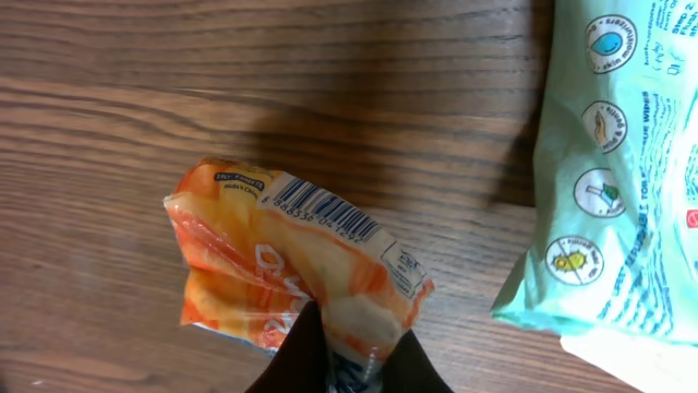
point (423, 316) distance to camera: 15.5 cm
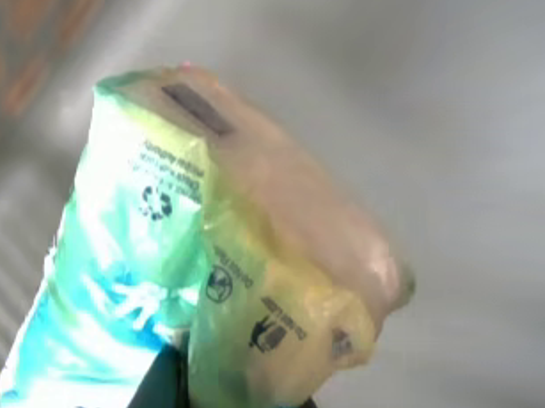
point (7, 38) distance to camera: 19.1 cm
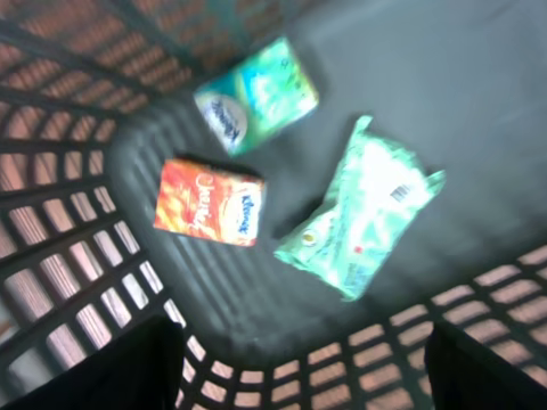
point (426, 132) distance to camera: 27.4 cm
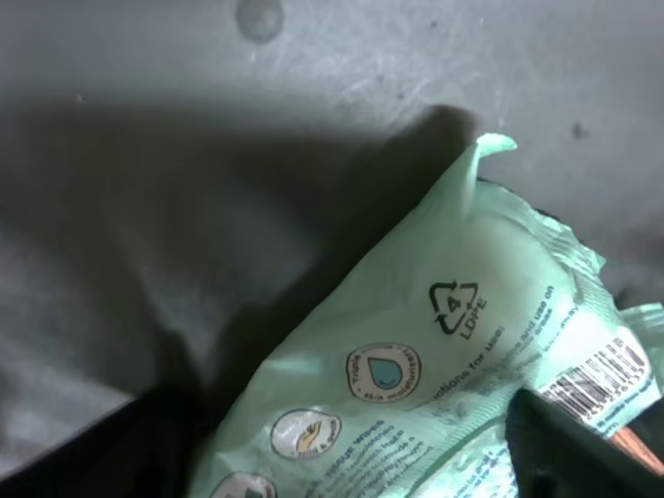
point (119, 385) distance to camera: 8.9 cm
